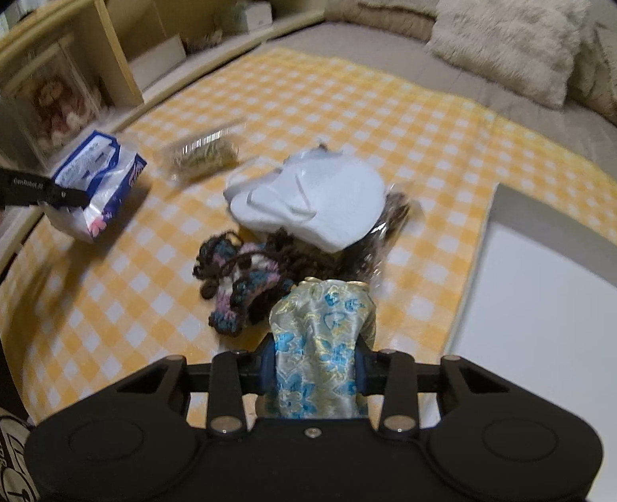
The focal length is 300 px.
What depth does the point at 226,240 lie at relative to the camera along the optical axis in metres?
0.22

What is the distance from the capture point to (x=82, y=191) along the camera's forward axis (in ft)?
0.74

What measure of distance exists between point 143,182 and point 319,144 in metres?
0.23

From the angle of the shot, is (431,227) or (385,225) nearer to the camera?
(385,225)

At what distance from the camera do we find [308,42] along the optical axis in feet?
1.98

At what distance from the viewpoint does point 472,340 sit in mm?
210

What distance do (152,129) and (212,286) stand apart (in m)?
0.35

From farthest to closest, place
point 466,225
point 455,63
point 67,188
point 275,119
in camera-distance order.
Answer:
1. point 455,63
2. point 275,119
3. point 466,225
4. point 67,188

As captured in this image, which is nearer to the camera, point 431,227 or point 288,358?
point 288,358

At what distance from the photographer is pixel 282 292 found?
8.67 inches

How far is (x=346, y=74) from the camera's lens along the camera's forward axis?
0.48 meters

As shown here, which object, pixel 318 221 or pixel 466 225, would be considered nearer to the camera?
pixel 318 221

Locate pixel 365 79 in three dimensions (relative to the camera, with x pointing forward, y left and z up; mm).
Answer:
(472, -103, 315)

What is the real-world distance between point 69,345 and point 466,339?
37.6 cm

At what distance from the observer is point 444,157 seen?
34.7 cm

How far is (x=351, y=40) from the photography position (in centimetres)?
61.3

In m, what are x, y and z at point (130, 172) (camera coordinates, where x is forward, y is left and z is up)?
(0.272, 0.192, 0.087)

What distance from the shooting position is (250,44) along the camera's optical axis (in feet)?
1.90

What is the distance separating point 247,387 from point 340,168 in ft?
0.83

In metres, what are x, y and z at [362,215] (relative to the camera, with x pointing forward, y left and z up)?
(0.252, -0.047, 0.031)

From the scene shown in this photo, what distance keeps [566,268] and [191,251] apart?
0.40 m

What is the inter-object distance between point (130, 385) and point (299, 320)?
0.07 meters

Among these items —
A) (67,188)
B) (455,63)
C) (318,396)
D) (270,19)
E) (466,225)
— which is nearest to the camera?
(318,396)
